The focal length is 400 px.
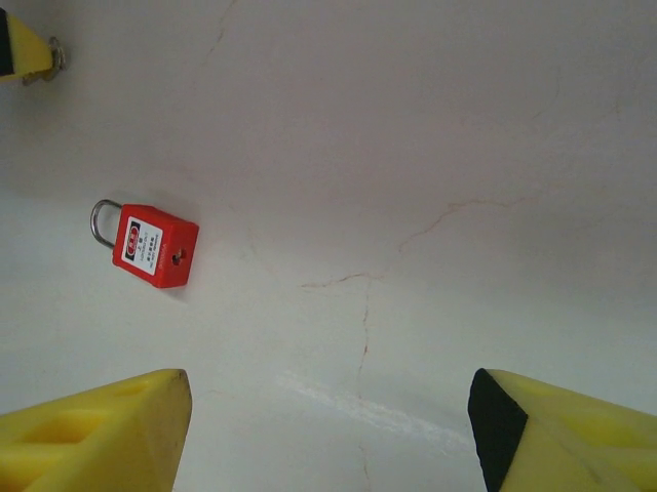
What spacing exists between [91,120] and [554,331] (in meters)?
0.310

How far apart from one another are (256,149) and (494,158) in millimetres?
120

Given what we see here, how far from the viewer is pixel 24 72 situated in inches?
10.29

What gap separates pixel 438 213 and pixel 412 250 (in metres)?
0.020

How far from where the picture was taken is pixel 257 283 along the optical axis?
217 mm

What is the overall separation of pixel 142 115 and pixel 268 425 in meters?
0.205

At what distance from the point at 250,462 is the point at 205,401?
43mm

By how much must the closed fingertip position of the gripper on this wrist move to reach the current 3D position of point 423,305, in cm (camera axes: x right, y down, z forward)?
(4.1, -0.8, 8.1)

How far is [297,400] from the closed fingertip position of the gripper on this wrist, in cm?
12.3

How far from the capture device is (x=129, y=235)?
0.235m

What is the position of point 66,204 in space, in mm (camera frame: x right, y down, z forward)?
(-195, -31, 300)

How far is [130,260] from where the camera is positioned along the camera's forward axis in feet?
0.773

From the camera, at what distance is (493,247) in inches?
6.37

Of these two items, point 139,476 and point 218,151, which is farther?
point 218,151

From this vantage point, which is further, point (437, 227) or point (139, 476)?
point (437, 227)

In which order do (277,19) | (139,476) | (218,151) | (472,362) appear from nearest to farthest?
(139,476), (472,362), (277,19), (218,151)

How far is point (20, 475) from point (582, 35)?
19.9 cm

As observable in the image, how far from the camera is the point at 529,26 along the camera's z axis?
0.506 feet

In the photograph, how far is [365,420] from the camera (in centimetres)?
18.9

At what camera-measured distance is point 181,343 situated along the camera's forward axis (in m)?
0.245

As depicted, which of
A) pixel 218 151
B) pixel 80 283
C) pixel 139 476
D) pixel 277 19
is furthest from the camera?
pixel 80 283

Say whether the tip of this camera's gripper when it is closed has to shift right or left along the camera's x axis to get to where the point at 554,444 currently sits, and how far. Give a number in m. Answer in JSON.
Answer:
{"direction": "right", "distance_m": 0.034}

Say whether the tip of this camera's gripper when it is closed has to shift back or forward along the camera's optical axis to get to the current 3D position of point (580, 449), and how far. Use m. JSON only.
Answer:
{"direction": "back", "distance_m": 0.034}

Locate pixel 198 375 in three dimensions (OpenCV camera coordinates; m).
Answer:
(-0.076, 0.077, 0.239)

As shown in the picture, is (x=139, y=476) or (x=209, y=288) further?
(x=209, y=288)

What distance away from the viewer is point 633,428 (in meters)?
0.065

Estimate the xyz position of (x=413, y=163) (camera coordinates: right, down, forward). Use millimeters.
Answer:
(38, -36, 177)
